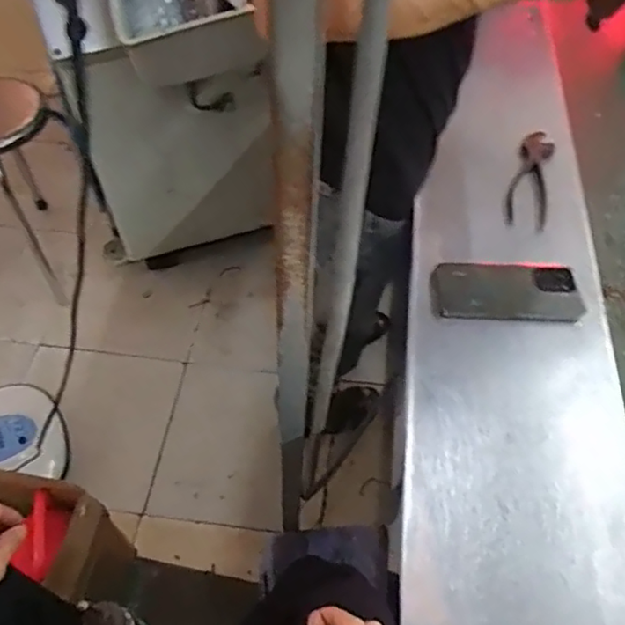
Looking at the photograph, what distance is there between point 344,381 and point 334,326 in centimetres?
98.4

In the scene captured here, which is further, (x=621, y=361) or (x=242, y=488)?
(x=242, y=488)

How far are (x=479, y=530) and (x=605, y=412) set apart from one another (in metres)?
0.19

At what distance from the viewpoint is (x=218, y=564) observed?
128.4cm

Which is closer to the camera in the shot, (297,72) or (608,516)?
(297,72)

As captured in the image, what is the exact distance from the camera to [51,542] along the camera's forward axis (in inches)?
39.99

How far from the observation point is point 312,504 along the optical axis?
51.59 inches

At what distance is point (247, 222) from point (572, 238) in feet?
3.65

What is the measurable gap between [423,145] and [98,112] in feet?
2.79

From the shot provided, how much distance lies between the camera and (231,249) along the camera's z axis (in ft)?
5.95

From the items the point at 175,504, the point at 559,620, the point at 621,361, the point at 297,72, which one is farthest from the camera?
the point at 175,504

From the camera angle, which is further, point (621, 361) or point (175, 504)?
point (175, 504)

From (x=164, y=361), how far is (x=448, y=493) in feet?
3.75

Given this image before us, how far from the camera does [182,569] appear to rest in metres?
1.28

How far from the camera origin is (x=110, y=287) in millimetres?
1772

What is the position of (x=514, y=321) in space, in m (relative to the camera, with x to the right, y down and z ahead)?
(0.241, 0.011, 0.716)

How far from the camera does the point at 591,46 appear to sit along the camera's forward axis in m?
1.17

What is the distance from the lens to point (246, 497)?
136.9 cm

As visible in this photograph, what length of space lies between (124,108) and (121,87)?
6.2 cm

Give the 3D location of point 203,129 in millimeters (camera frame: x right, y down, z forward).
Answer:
(-261, -438, 1447)

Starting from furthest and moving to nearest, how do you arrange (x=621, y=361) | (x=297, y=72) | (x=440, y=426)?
(x=621, y=361), (x=440, y=426), (x=297, y=72)

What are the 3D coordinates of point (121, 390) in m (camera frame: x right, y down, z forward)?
(-0.495, 0.202, 1.544)

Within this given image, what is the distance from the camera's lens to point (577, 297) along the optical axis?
0.72 metres
